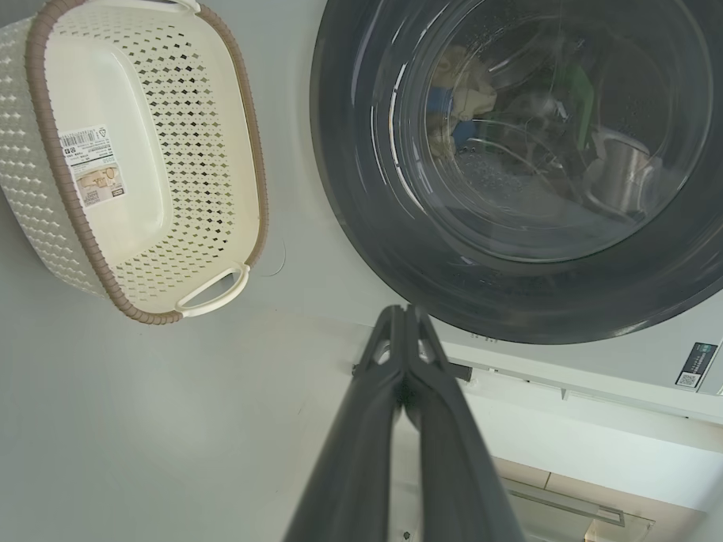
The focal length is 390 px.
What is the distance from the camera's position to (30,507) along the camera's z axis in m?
0.460

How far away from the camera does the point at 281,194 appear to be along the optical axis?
1.632 ft

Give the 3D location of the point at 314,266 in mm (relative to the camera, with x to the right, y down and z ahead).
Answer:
(-62, -6, 533)

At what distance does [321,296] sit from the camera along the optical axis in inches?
21.74

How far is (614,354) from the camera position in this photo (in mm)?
433

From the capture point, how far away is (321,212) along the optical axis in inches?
19.56

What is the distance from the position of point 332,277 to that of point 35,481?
1.345 ft

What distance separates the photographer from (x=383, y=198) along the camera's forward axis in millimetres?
461

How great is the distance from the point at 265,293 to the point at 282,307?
0.032 metres

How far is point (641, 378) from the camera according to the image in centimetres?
43.1

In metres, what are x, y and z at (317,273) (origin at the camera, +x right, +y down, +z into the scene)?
(-0.058, 0.003, 0.536)

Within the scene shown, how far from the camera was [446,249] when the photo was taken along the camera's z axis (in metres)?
0.464

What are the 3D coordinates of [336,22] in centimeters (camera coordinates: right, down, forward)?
(-2.4, -24.2, 37.0)

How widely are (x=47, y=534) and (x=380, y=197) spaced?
56.2 cm

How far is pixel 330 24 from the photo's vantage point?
1.216 feet
